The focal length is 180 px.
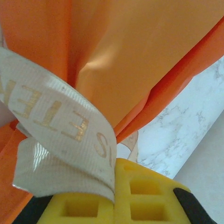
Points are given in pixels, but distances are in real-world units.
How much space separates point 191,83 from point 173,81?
205 millimetres

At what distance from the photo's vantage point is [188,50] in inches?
3.14

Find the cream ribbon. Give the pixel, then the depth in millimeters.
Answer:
[57, 121], 62 millimeters

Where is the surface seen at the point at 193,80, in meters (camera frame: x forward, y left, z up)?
(0.291, -0.131, 0.050)

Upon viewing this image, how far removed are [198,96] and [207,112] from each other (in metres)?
0.115

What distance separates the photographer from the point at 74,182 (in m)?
0.060

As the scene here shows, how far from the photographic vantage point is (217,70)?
33.5 cm

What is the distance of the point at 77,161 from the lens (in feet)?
0.204

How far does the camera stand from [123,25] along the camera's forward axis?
74 mm

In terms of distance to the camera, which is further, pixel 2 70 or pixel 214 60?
pixel 214 60

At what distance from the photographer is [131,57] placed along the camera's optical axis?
0.081m

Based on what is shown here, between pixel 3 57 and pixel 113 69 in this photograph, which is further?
pixel 113 69

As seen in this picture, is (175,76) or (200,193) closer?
(175,76)

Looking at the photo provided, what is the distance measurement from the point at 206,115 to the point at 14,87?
18.48 inches

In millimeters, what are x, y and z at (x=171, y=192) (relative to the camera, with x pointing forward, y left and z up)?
(61, -20, -27)

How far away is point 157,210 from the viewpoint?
60mm

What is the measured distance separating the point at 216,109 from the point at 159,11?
0.487 meters

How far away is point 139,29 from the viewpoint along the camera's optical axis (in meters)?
0.075
